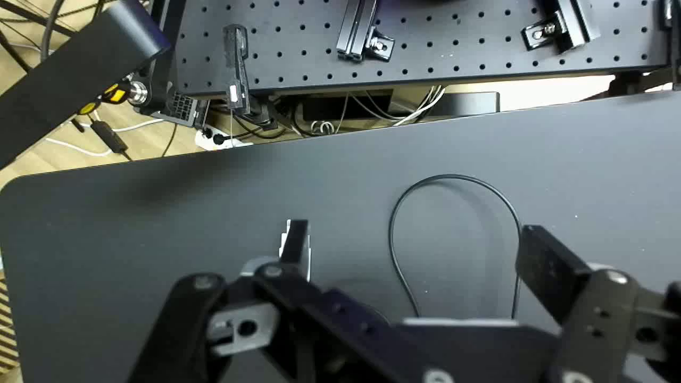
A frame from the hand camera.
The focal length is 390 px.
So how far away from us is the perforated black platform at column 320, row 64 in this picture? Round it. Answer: around 48 centimetres
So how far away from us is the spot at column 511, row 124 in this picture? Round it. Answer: around 48 centimetres
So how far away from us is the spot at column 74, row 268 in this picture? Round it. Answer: around 54 centimetres
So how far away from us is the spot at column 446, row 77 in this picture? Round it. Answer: around 48 centimetres
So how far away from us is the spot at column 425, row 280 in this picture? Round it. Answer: around 50 centimetres
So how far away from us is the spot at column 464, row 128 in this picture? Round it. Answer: around 48 centimetres
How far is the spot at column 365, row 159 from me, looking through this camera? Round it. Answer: around 50 centimetres
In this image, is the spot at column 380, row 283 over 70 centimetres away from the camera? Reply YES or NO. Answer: NO
